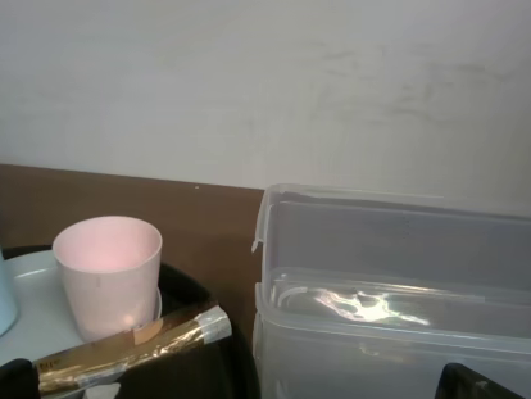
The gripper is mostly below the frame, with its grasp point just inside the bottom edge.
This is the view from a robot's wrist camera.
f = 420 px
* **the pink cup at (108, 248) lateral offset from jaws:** left by 0.10 meters
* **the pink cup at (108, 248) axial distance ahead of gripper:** 0.22 meters
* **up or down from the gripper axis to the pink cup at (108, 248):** down
